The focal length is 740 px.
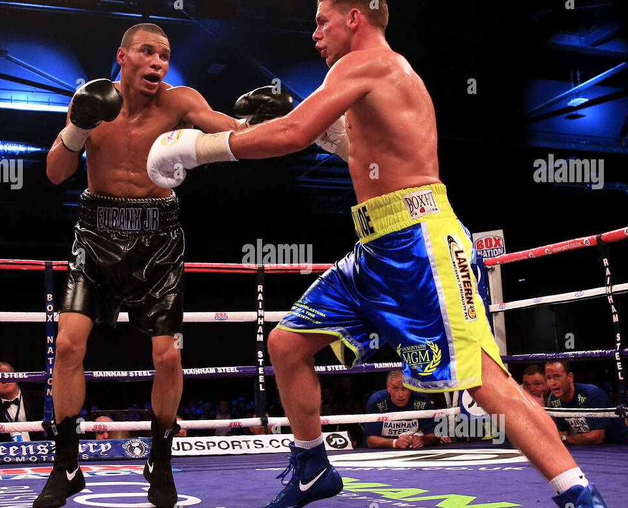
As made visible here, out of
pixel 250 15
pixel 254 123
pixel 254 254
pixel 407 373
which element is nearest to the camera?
pixel 407 373

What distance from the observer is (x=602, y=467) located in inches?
105

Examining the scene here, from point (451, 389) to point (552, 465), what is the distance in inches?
9.1

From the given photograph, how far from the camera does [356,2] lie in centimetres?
181

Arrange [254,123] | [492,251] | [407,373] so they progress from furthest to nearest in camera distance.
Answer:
1. [492,251]
2. [254,123]
3. [407,373]

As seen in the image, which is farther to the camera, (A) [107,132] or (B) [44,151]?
(B) [44,151]

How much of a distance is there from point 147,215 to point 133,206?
47 millimetres

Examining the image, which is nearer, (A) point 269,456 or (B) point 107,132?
(B) point 107,132

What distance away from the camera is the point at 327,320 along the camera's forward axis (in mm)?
1800

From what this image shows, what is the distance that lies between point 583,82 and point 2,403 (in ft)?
20.4

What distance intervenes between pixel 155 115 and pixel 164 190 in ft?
0.76

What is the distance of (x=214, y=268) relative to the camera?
3.86m

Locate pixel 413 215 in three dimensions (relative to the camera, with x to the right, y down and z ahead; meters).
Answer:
(0.21, -0.08, 1.60)

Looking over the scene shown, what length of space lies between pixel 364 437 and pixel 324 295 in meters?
2.76

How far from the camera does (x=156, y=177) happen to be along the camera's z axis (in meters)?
1.54

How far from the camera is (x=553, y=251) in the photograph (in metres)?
3.68

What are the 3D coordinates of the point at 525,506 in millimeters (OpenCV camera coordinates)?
(518, 619, 1814)

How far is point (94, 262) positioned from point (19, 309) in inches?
409

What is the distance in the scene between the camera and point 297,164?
30.5 ft

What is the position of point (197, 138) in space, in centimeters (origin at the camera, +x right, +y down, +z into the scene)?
(-24, -24, 152)

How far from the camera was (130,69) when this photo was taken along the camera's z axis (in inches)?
89.4

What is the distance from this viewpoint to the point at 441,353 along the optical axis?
4.91 ft
